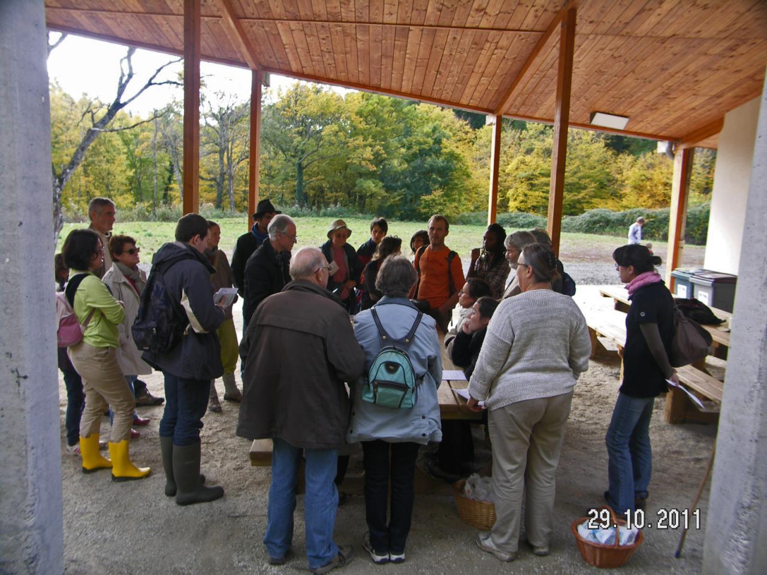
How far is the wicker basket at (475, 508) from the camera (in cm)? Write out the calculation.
Edges: (454, 490), (493, 523)
True size ≈ 29.0 cm
Size in the image = √((493 - 454)² + (523 - 490)²) = 51 px
Focal length ≈ 550 px
Distance from the camera = focal length · true size / size in the image = 550 · 29.0 / 51 = 312.7 cm
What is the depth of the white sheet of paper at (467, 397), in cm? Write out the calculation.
Edges: (456, 389), (485, 408)
True size ≈ 20.1 cm
Size in the image = √((485 - 456)² + (408 - 389)²) = 35 px
Distance from the camera = focal length · true size / size in the image = 550 · 20.1 / 35 = 315.9 cm
